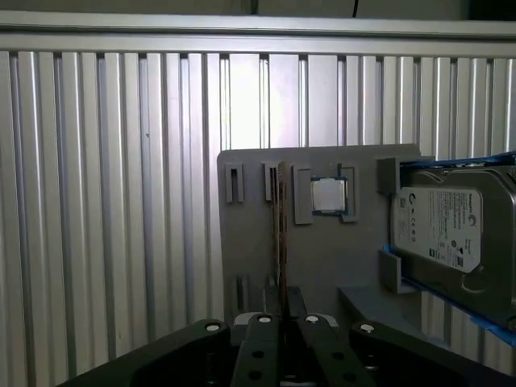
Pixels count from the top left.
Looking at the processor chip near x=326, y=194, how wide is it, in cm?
3.3 cm.
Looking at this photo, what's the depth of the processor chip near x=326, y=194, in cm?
30.8 cm.
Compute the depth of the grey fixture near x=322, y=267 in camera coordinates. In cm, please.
32.0 cm.
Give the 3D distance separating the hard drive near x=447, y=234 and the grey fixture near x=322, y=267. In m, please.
0.122 m.
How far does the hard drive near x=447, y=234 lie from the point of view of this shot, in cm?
23.4 cm.
